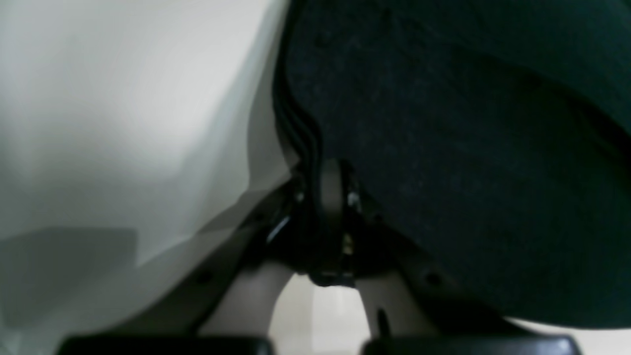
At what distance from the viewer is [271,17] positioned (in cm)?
11.7

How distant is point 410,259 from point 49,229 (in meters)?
0.123

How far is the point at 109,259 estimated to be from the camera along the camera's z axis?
0.099 m

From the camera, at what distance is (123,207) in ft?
0.328

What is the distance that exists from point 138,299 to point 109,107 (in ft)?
0.240

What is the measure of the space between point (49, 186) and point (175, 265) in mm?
52

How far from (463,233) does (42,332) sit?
0.177m

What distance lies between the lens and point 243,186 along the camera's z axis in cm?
11.4

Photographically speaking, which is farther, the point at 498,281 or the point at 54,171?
the point at 498,281

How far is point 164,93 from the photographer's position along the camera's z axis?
4.05 inches

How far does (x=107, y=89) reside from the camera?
0.324ft

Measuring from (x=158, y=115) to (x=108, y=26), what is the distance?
3.9 centimetres

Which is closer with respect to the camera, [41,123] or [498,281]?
[41,123]

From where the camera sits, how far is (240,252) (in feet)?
0.230

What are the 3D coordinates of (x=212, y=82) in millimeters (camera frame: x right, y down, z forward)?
(-43, -39, 107)

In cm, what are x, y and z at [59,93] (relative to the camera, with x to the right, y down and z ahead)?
(-9.5, -3.2, 9.5)

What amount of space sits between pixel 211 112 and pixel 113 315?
0.278 ft

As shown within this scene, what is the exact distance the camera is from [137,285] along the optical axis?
10.1cm

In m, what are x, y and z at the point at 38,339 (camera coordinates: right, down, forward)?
(-0.098, 0.055, 0.090)

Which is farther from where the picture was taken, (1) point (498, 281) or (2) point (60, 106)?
(1) point (498, 281)

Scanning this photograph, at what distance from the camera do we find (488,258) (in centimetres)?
13.6
